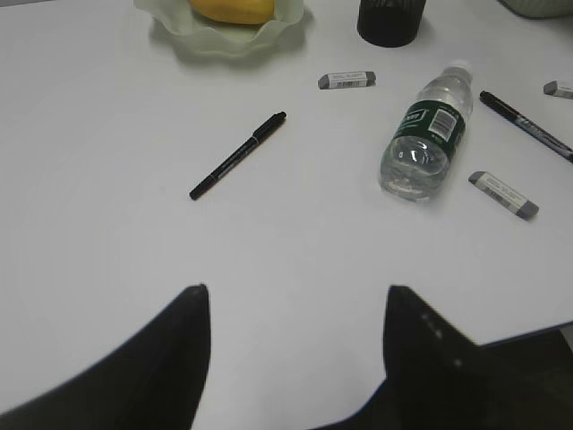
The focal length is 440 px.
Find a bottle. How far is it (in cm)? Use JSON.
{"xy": [416, 160], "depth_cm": 39.0}
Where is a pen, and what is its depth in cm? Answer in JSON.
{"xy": [273, 123], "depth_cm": 46.8}
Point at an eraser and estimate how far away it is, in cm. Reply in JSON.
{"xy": [502, 193], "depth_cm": 41.8}
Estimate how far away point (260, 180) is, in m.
0.43
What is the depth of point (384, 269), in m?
0.38
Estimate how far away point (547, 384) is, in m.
0.34
